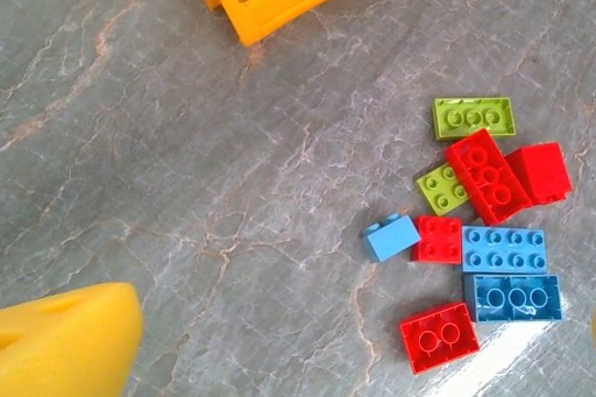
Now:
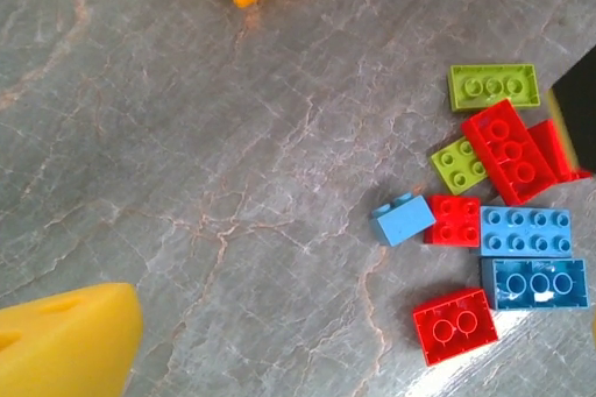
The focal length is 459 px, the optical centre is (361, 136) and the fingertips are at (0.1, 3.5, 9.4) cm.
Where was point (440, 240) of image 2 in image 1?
[425, 257]
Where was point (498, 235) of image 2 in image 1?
[479, 253]
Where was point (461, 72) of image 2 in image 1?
[444, 105]
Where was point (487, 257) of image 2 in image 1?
[468, 273]
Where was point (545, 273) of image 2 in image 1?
[522, 288]
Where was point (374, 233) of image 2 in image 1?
[364, 250]
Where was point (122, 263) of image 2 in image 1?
[132, 278]
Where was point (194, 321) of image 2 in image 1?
[197, 333]
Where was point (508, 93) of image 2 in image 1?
[487, 124]
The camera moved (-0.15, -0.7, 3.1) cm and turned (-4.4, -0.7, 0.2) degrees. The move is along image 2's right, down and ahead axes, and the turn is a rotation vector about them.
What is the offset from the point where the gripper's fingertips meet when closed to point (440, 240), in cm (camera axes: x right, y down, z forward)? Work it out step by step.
In image 1: (425, 257)
Lens distortion: small
With the camera's turn undone = (425, 257) rotated by (4.4, 0.7, -0.2) degrees = (430, 220)
Shift in y = 220 − 240 = -20 px
Pixels from centre = 220 − 136 = 84 px
Depth = (focal length × move down − pixels from centre × move ahead) / shift = (459 × (-0.7) − 84 × 3.1) / (-20) = (-321.3 − 260.4) / (-20) = -581.7 / (-20) = 29.1 cm
Right of the camera = (x − centre x) × depth / focal length = (440 − 361) × 29.1 / 459 = 5.0 cm
Down from the camera = (y − centre y) × depth / focal length = (240 − 136) × 29.1 / 459 = 6.6 cm
From the fingertips = (right, down, depth) − fingertips = (5.0, 6.6, 29.1) − (0.1, 3.5, 9.4) = (4.9, 3.1, 19.7) cm
Is that point where the fingertips would close? no
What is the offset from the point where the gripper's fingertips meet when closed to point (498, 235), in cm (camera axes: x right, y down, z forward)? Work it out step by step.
In image 1: (479, 253)
Lens distortion: small
With the camera's turn undone = (479, 253) rotated by (4.4, 0.7, -0.2) degrees = (483, 216)
Shift in y = 216 − 235 = -19 px
Pixels from centre = 216 − 136 = 80 px
Depth = (focal length × move down − pixels from centre × move ahead) / shift = (459 × (-0.7) − 80 × 3.1) / (-19) = (-321.3 − 248) / (-19) = -569.3 / (-19) = 30.0 cm
Right of the camera = (x − centre x) × depth / focal length = (498 − 361) × 30.0 / 459 = 9.0 cm
Down from the camera = (y − centre y) × depth / focal length = (235 − 136) × 30.0 / 459 = 6.5 cm
From the fingertips = (right, down, depth) − fingertips = (9.0, 6.5, 30.0) − (0.1, 3.5, 9.4) = (8.9, 3.0, 20.6) cm
Is that point where the fingertips would close? no
